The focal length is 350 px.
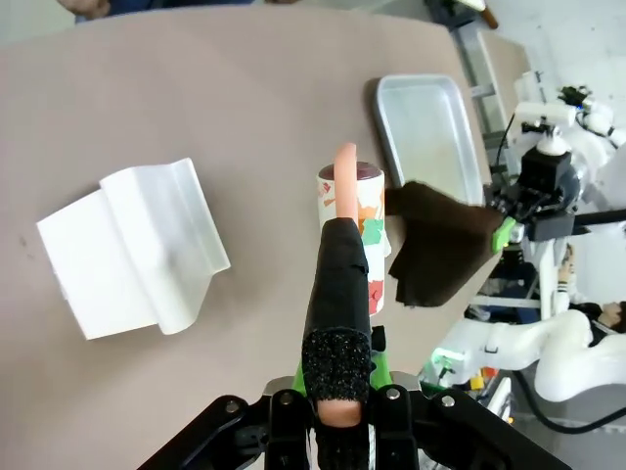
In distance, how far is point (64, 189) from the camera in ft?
0.764

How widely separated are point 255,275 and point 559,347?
2.170ft

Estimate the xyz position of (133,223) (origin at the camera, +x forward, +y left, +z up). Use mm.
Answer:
(195, 110, 10)

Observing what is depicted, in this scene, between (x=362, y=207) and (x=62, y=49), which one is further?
(x=62, y=49)

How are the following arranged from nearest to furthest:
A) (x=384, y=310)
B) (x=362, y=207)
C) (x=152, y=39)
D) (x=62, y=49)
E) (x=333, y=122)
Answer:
(x=362, y=207) < (x=62, y=49) < (x=152, y=39) < (x=333, y=122) < (x=384, y=310)

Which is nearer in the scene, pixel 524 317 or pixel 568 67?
pixel 524 317

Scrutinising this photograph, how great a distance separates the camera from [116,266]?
0.216m

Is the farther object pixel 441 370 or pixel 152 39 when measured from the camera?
pixel 441 370

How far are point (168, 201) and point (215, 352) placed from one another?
16.5 cm

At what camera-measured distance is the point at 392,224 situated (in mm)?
515

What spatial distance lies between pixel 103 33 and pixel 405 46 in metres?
0.515

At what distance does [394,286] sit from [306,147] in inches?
9.62

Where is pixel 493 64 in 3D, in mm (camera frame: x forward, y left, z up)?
(1526, -925, 911)

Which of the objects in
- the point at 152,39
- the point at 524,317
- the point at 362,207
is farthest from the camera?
the point at 524,317

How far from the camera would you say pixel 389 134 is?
0.477 metres

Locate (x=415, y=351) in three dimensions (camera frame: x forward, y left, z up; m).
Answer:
(0.559, -0.167, -0.186)

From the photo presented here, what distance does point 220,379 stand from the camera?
325mm

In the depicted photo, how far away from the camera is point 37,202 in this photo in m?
0.217

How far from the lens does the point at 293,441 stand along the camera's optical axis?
81 millimetres

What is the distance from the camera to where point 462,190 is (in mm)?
685

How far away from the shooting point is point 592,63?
7.134ft

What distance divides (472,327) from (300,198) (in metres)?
0.640

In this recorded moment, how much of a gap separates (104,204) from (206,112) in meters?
0.158
